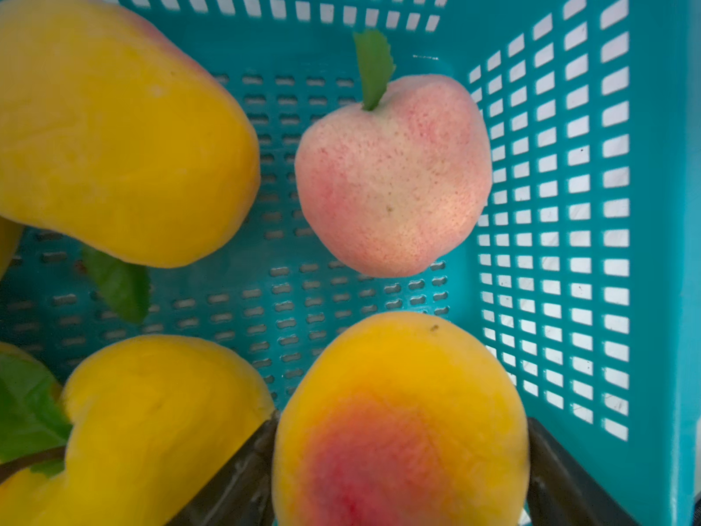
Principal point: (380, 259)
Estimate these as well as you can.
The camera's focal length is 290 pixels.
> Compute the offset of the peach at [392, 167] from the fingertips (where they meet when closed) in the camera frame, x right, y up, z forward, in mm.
(0, 78, -6)
